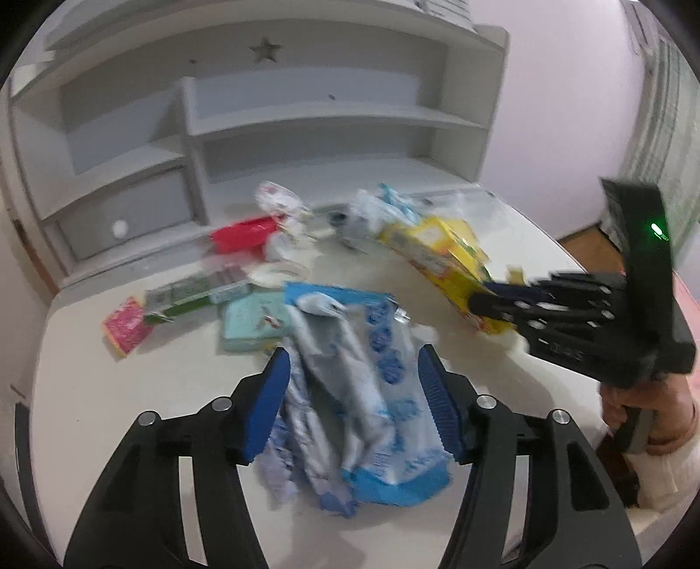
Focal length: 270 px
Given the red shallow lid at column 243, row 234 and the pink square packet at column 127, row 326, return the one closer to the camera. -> pink square packet
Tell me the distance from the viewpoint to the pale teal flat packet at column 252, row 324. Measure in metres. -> 0.212
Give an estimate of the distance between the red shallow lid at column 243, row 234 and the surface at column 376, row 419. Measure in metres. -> 0.209
